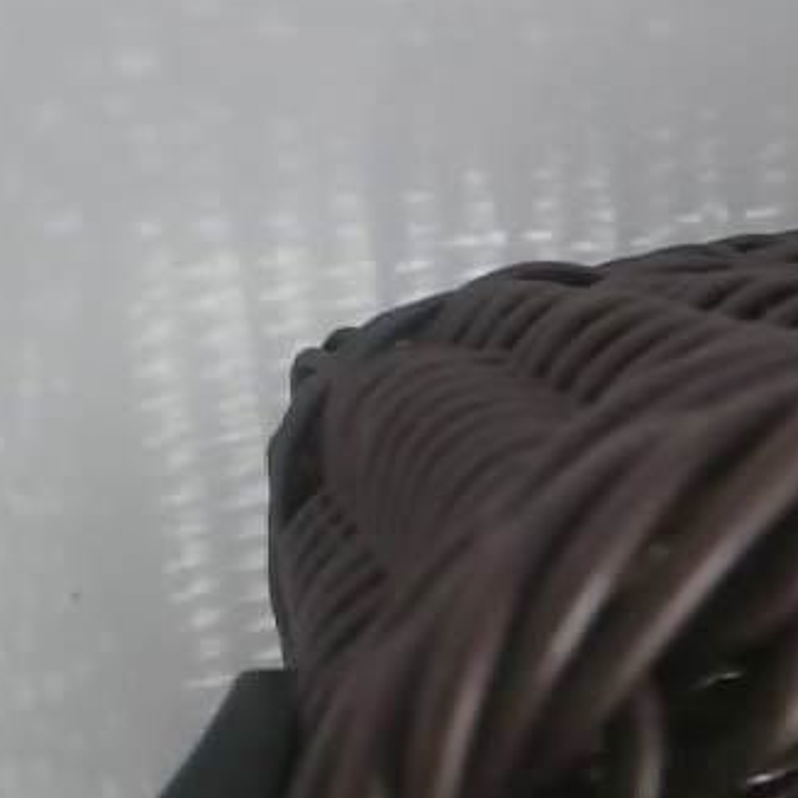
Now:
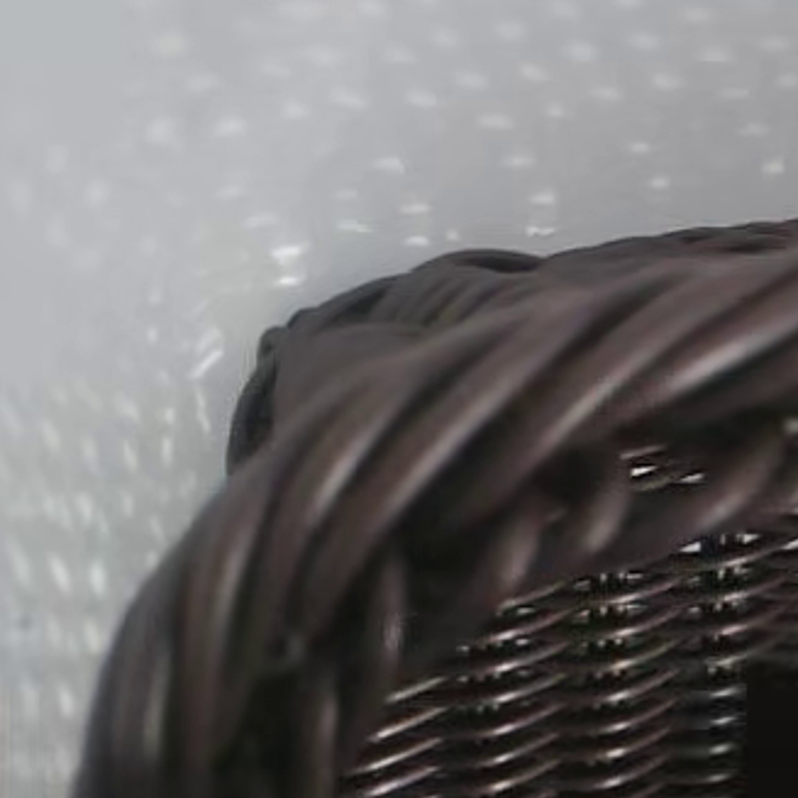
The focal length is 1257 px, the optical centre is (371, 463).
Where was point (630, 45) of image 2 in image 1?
[635, 53]
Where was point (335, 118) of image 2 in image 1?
[361, 115]
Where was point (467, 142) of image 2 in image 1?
[483, 140]
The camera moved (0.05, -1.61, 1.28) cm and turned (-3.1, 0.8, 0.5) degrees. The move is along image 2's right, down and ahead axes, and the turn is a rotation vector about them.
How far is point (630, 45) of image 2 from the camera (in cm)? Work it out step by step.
In image 1: (635, 53)
Lens distortion: small
Without the rotation = (635, 53) rotated by (3.1, -0.8, -0.5) degrees = (618, -25)
Disparity in y = -25 - 45 = -70 px
Pixels from centre = -25 - 463 = -488 px
Depth = (focal length * move down - pixels from centre * move ahead) / disparity = (1257 * (-1.61) - (-488) * 1.28) / (-70) = (-2023.77 - (-624.64)) / (-70) = -1399.13 / (-70) = 20.0 cm
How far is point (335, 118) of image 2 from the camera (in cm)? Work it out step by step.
In image 1: (361, 115)
Lens distortion: small
Without the rotation = (361, 115) rotated by (3.1, -0.8, -0.5) degrees = (340, 41)
Disparity in y = 41 - 118 = -77 px
Pixels from centre = 41 - 463 = -422 px
Depth = (focal length * move down - pixels from centre * move ahead) / disparity = (1257 * (-1.61) - (-422) * 1.28) / (-77) = (-2023.77 - (-540.16)) / (-77) = -1483.61 / (-77) = 19.3 cm
